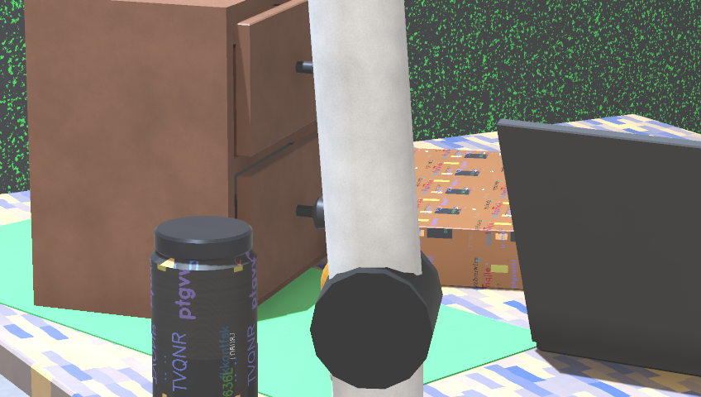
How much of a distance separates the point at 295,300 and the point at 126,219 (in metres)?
0.162

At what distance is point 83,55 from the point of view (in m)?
1.815

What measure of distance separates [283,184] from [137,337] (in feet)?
0.598

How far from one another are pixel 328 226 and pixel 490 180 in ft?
2.068

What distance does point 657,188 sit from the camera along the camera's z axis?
1633mm

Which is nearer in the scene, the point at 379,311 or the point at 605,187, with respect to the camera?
the point at 379,311

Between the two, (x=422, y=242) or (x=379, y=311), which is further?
(x=422, y=242)

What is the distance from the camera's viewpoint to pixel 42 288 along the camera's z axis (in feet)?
6.160

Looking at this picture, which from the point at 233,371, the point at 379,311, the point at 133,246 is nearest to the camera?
the point at 379,311

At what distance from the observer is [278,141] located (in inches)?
74.66

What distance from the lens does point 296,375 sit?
5.621 feet

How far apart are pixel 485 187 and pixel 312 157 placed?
0.651ft

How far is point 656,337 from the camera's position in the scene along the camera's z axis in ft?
5.627

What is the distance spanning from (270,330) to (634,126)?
0.842m

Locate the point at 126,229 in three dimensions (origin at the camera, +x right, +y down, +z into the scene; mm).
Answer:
(-179, 25, 1838)

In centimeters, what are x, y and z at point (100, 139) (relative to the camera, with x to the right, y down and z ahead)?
(-19.9, -4.7, 182.8)

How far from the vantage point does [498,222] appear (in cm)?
194.5

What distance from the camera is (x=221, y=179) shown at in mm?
1799

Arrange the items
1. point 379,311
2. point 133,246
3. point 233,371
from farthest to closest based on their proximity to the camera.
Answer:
point 133,246, point 233,371, point 379,311

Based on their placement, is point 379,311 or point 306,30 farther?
point 306,30

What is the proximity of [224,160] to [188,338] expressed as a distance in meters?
0.261

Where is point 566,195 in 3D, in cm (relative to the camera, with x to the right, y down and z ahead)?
(15.7, -0.2, 167.5)

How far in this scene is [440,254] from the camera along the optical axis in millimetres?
1936
